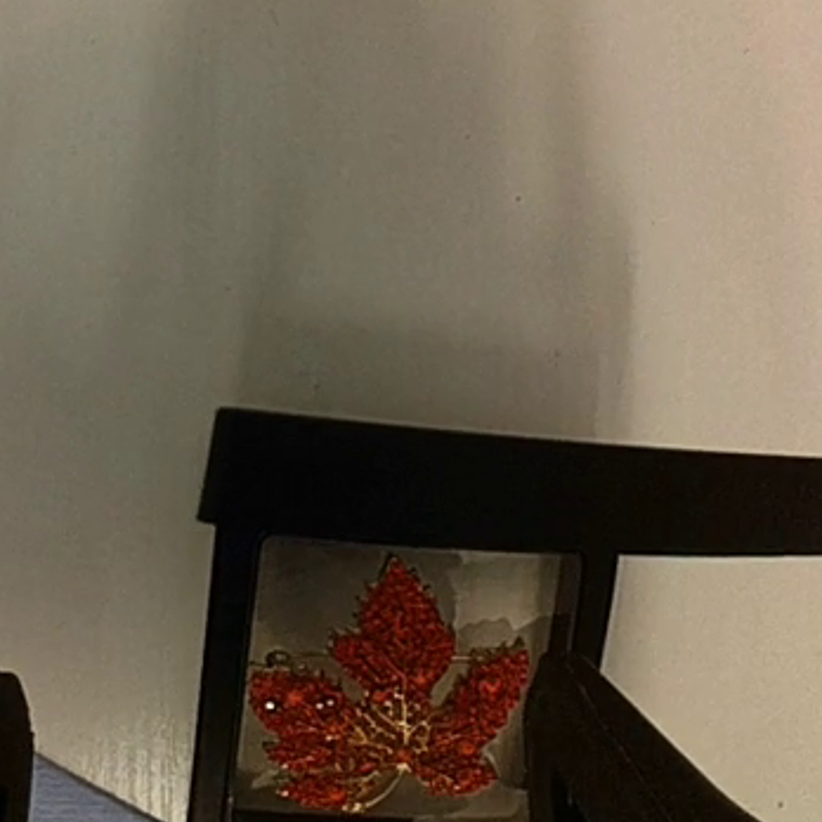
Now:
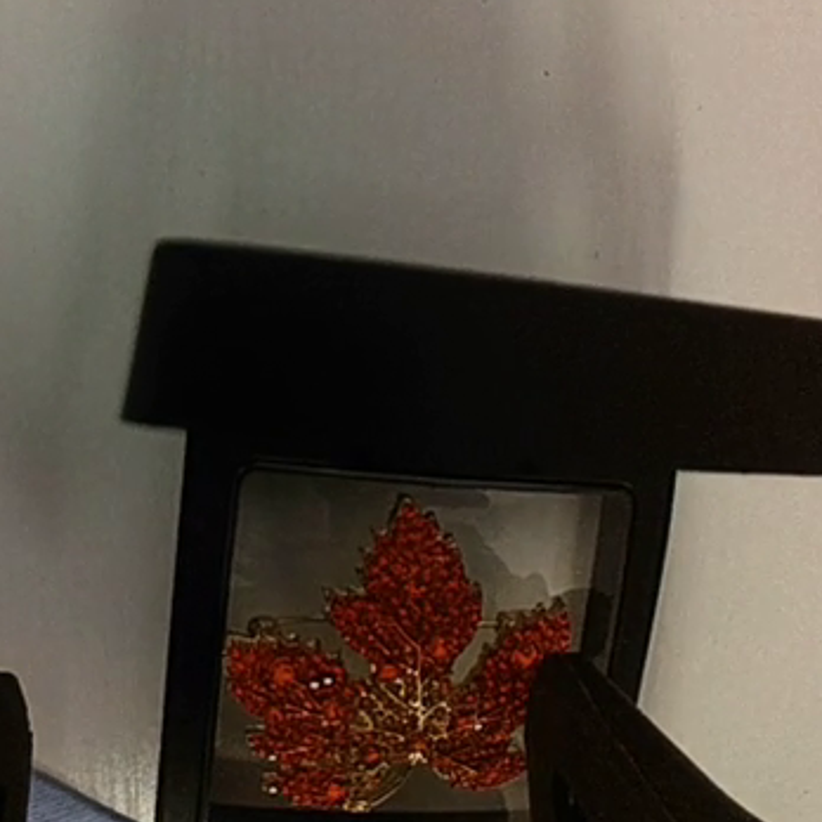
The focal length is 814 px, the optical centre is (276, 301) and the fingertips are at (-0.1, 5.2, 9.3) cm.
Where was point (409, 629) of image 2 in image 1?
[396, 661]
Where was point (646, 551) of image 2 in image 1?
[594, 602]
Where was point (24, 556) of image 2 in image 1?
[78, 601]
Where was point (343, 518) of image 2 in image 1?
[342, 573]
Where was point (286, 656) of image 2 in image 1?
[297, 683]
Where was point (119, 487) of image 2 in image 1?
[158, 548]
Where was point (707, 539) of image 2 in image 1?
[648, 591]
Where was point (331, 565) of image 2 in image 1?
[333, 610]
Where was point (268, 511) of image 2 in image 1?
[282, 568]
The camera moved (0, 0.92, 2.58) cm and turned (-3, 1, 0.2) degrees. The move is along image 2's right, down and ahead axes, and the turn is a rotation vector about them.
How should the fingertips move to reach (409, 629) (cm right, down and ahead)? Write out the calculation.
Match in image 1: (396, 661)
Lens distortion: too large to triangulate
Depth by eye ~ 10.1 cm
Right of the camera ~ 1.8 cm
Down from the camera ~ 4.3 cm
Offset = (right, down, depth) - fingertips = (1.8, 4.3, 10.1) - (-0.1, 5.2, 9.3) = (1.9, -0.9, 0.8) cm
Between the fingers? maybe
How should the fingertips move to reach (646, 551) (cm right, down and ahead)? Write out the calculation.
Match in image 1: (594, 602)
Lens distortion: large, but it mostly cancels out here
Corrected for the turn = (594, 602) rotated by (3, -1, -0.2) degrees = (573, 552)
Disparity in x = 573 - 646 = -73 px
Pixels from centre = 573 - 276 = 297 px
Depth = (focal length * move right - pixels from centre * move ahead) / disparity = (814 * 0 - 297 * 2.58) / (-73) = (0 - 766.26) / (-73) = -766.26 / (-73) = 10.5 cm
Right of the camera ~ 5.3 cm
Down from the camera ~ 3.6 cm
Offset = (right, down, depth) - fingertips = (5.3, 3.6, 10.5) - (-0.1, 5.2, 9.3) = (5.4, -1.6, 1.2) cm
Between the fingers? no
